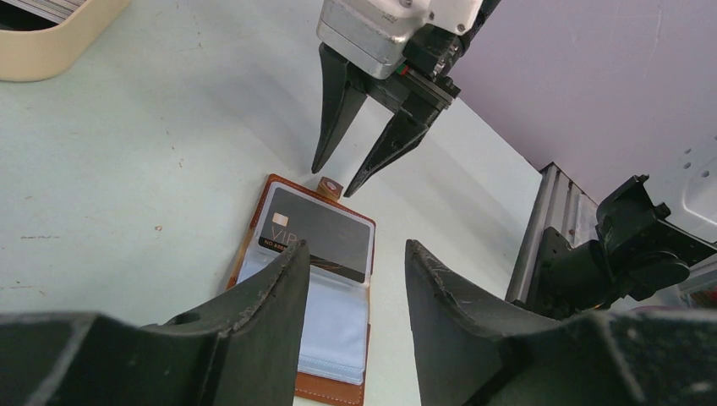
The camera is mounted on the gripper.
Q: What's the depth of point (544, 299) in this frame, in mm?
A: 383
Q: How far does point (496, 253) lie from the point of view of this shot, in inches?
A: 16.1
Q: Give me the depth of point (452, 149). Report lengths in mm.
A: 496
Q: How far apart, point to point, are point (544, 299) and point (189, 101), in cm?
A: 39.6
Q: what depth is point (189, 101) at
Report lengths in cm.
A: 30.7
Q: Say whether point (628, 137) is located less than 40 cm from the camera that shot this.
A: nope
